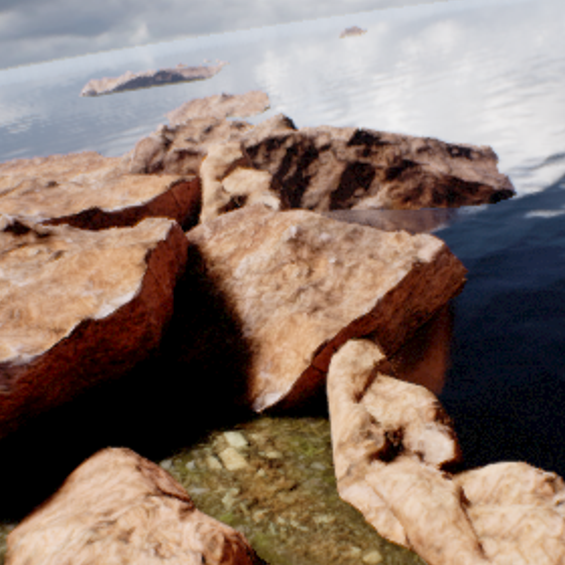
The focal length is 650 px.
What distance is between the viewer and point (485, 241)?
74.6 meters

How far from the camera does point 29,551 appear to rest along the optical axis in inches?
1133

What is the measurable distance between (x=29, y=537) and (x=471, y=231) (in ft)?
203

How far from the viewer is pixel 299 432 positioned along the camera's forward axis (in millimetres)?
43611

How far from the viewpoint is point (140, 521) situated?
2892cm

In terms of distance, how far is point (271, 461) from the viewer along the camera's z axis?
40.0m

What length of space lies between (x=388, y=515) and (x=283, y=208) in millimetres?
50186

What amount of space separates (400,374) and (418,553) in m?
20.5

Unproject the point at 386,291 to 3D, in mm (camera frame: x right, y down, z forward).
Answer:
(8048, 988, 50738)

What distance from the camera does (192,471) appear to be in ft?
125

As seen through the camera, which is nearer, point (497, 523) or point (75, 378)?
point (497, 523)

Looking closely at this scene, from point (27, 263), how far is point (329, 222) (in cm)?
2755

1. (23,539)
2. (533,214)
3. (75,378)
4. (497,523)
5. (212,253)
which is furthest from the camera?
(533,214)

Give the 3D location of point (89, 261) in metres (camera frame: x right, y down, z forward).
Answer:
(-14.97, -1.38, 50.17)

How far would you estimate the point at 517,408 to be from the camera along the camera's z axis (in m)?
46.0

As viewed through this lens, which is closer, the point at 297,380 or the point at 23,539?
the point at 23,539

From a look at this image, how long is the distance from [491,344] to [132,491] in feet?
113

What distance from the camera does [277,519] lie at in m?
34.2

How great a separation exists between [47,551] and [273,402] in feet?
67.9

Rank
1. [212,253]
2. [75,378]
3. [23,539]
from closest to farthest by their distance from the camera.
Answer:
[23,539]
[75,378]
[212,253]

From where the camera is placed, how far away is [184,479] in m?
37.4

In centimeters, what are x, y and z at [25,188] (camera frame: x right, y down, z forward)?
(-3163, -1104, 8025)

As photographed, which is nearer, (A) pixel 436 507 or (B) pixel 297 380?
(A) pixel 436 507
